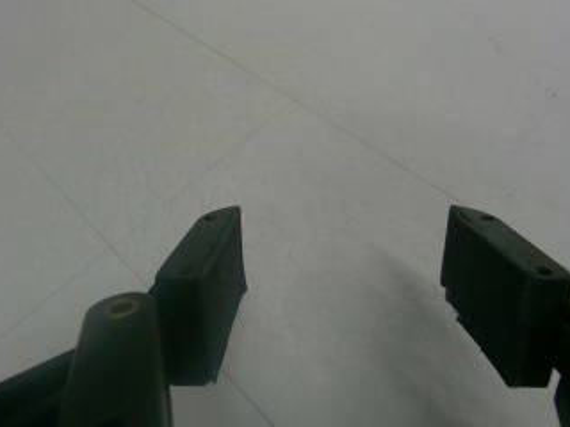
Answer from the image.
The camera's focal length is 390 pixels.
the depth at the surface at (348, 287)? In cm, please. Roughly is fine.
12 centimeters
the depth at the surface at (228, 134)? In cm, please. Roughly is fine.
16 centimeters
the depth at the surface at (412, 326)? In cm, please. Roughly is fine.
12 centimeters
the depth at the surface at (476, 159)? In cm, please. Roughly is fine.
14 centimeters
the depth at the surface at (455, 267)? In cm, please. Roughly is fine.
9 centimeters
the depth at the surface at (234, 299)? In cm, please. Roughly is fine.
9 centimeters
